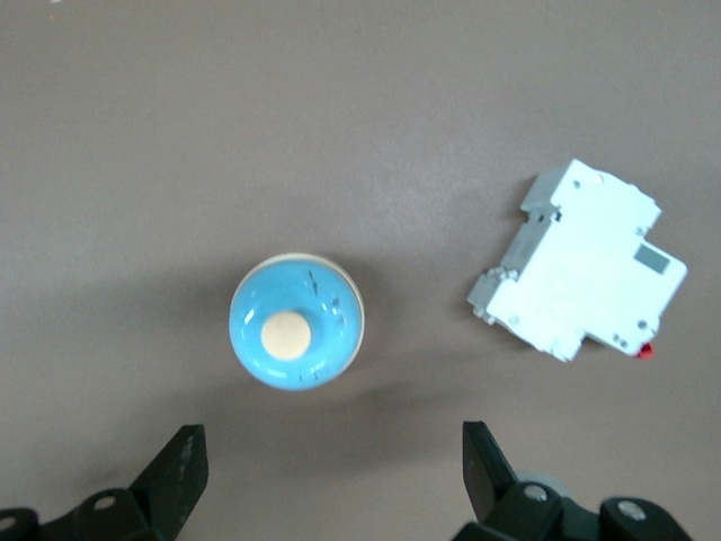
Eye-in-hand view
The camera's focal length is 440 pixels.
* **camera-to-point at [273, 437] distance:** 219 mm
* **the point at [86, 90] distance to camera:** 207 mm
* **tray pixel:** not in the image
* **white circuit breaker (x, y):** [580, 262]
